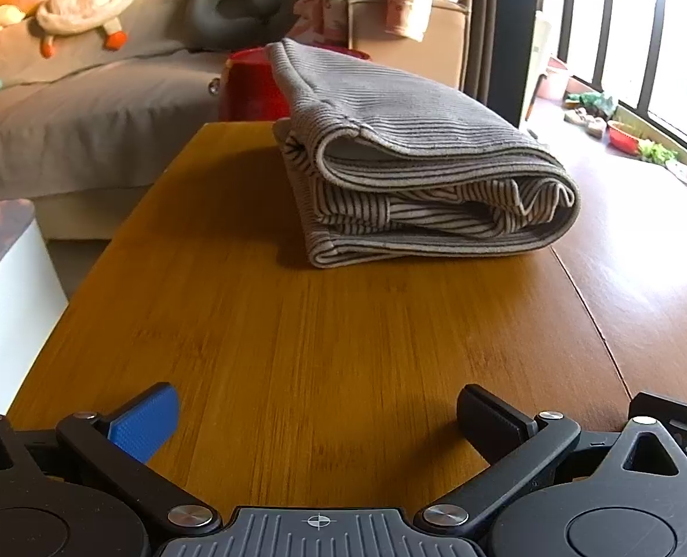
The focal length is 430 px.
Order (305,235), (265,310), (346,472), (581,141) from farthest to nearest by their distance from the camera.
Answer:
(581,141) → (305,235) → (265,310) → (346,472)

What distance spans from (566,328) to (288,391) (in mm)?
136

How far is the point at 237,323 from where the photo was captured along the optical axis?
18.8 centimetres

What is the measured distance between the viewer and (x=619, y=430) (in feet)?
0.47

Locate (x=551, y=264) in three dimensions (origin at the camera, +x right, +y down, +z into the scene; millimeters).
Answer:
(122, -8, 235)

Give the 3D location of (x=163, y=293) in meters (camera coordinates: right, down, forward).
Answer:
(-0.088, 0.007, 0.201)

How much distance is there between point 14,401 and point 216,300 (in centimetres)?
10.8

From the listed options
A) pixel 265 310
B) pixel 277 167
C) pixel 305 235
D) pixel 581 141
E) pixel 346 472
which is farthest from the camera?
pixel 581 141

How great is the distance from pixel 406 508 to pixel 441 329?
0.09 m

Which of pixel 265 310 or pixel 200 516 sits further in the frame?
pixel 265 310

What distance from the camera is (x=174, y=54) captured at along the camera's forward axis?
116.0 cm

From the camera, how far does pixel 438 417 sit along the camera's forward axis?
0.15 m

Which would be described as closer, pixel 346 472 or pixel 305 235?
pixel 346 472

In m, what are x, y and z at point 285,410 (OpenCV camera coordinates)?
(-0.021, 0.048, 0.153)

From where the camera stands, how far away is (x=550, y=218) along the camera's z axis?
0.22 m

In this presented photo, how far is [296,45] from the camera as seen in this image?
0.965ft

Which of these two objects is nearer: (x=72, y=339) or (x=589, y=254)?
(x=72, y=339)

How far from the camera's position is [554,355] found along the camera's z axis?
7.06 inches

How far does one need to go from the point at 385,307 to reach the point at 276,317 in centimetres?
5.0

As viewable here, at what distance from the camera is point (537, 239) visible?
234 millimetres

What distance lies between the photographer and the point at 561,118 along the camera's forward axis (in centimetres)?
252.5

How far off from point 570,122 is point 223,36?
2319mm

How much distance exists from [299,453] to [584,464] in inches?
3.65
